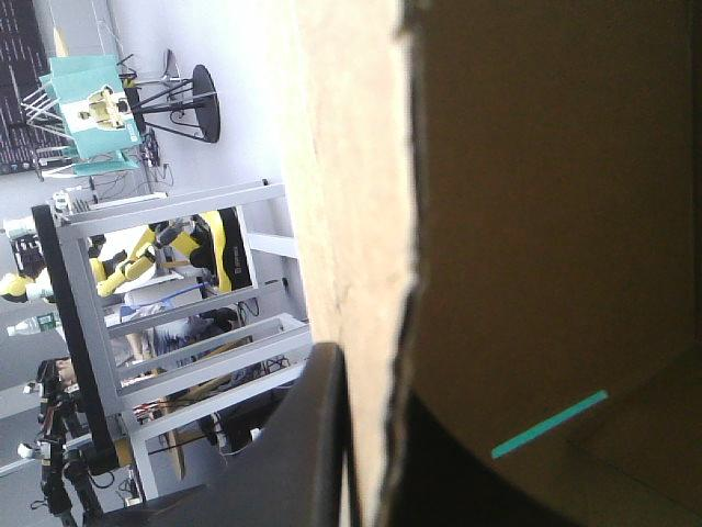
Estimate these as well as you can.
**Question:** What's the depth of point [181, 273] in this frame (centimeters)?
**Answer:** It's roughly 384.2 centimeters from the lens.

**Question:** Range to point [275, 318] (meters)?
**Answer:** Close to 2.936 meters.

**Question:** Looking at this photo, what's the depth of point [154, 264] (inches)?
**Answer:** I'd say 135.3 inches.

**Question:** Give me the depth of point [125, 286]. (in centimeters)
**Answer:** The depth is 361.6 centimeters.

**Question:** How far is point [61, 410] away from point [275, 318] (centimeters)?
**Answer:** It comes to 110.5 centimeters.

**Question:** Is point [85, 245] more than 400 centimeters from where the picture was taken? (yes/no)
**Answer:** No.

